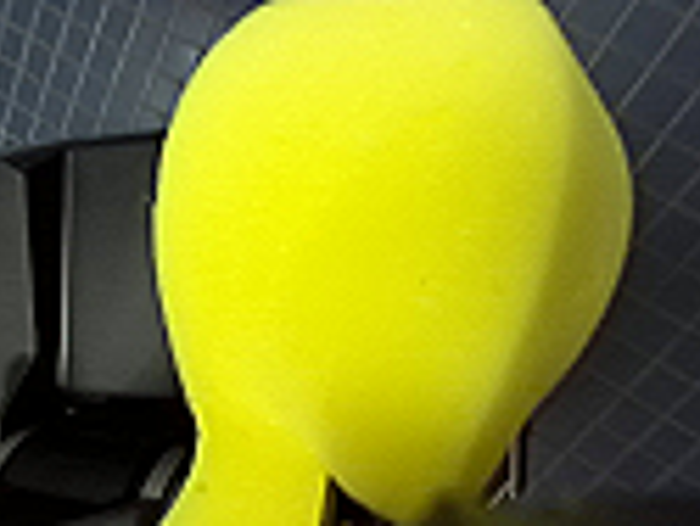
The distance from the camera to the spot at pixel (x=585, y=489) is 67.8cm.
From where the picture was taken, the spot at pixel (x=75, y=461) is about 36.8cm away.
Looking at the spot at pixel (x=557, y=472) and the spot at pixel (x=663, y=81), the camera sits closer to the spot at pixel (x=663, y=81).
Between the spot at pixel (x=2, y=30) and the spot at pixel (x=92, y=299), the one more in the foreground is the spot at pixel (x=92, y=299).
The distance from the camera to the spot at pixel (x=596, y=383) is 64.3cm.
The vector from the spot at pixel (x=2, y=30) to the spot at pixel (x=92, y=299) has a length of 52.9cm.
